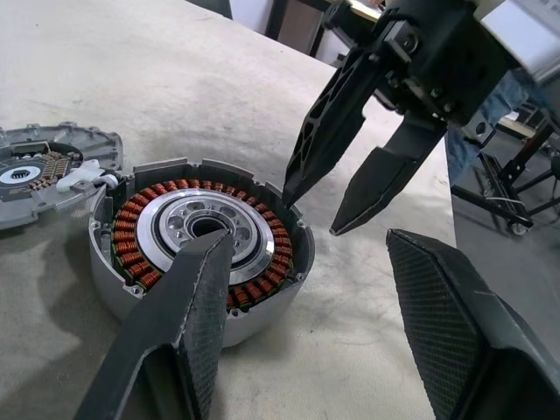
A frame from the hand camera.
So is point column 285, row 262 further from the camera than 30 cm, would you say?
No.
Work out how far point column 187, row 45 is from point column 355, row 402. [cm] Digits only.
39.0
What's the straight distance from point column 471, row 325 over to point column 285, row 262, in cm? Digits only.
9.2
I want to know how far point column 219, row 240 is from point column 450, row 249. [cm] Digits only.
6.2
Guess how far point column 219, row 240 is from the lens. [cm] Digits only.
10.3
